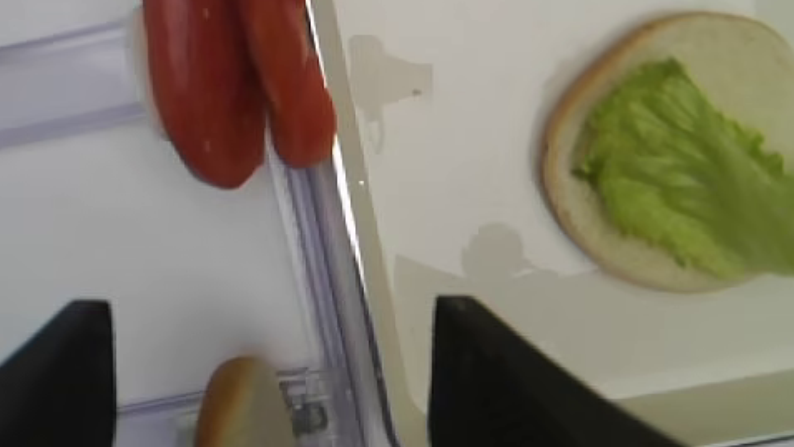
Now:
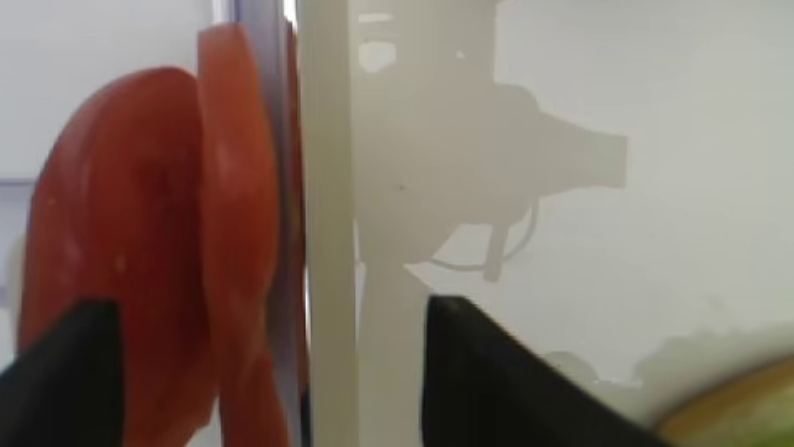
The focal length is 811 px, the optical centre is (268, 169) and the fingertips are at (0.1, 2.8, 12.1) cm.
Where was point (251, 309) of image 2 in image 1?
[300, 18]
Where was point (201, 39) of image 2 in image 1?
out of view
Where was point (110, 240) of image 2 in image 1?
out of view
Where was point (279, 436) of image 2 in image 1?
[329, 113]
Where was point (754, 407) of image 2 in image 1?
[619, 61]
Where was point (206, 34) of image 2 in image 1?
out of view
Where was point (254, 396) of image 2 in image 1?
[309, 81]
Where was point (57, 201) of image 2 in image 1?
out of view
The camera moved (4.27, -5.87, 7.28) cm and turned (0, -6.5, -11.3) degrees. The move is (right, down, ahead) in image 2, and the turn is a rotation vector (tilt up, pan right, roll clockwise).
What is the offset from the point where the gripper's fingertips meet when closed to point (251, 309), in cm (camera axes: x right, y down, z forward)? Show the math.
Same point in image 1: (300, 18)
Lens distortion: small
Corrected for the turn = (300, 18) rotated by (0, 6.5, 11.3) degrees = (422, 34)
Parallax in y = 34 - 309 = -275 px
Pixels from centre = 34 - 169 = -135 px
Depth = (focal length × move down - pixels from centre × move ahead) / parallax = (811 × (-5.87) - (-135) × 7.28) / (-275) = (-4760.57 - (-982.8)) / (-275) = -3777.77 / (-275) = 13.7 cm
Right of the camera = (x - centre x) × depth / focal length = (251 - 268) × 13.7 / 811 = -0.3 cm
Down from the camera = (y - centre y) × depth / focal length = (309 - 169) × 13.7 / 811 = 2.4 cm
From the fingertips = (right, down, depth) - fingertips = (-0.3, 2.4, 13.7) - (0.1, 2.8, 12.1) = (-0.4, -0.4, 1.6) cm
Is that point where the fingertips would close? no
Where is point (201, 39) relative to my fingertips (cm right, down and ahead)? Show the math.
Same point in image 1: out of view, so can't triangulate
Depth ≈ 14.9 cm
Right of the camera = (x - centre x) × depth / focal length = (201 - 268) × 14.9 / 811 = -1.2 cm
Down from the camera = (y - centre y) × depth / focal length = (39 - 169) × 14.9 / 811 = -2.4 cm
From the fingertips = (right, down, depth) - fingertips = (-1.2, -2.4, 14.9) - (0.1, 2.8, 12.1) = (-1.3, -5.2, 2.8) cm
Is that point where the fingertips would close? no
